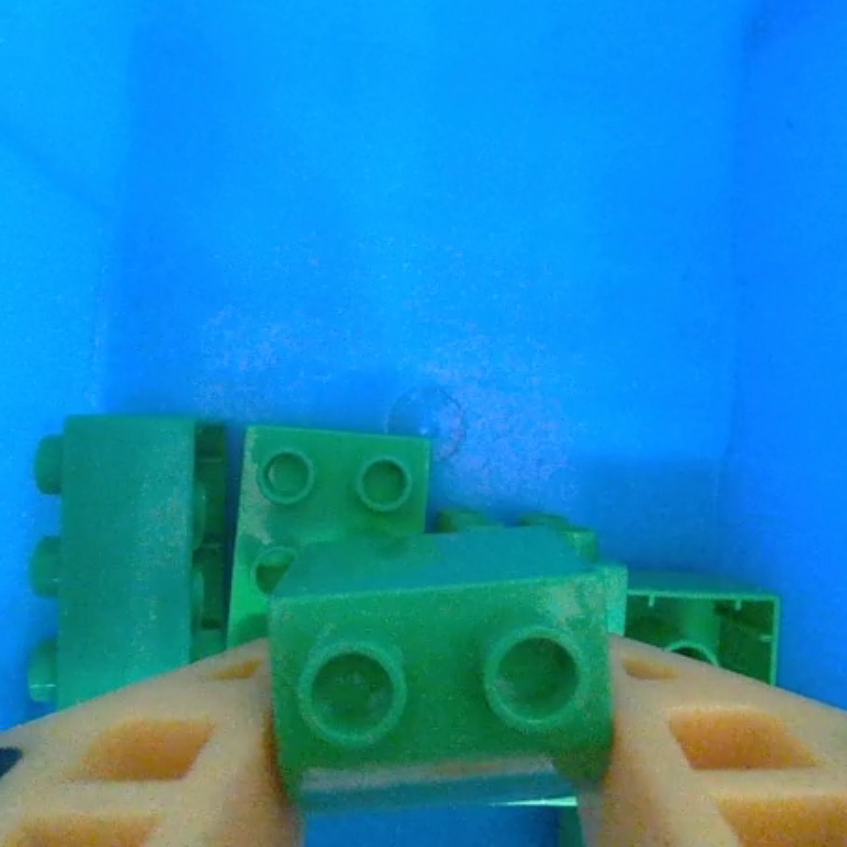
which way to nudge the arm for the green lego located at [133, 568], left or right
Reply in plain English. Confirmed: left.
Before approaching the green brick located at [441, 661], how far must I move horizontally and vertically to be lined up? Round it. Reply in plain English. Move the gripper 0 cm right and 2 cm up.
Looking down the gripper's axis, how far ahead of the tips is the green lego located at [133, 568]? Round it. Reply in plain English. About 2 cm, forward only.
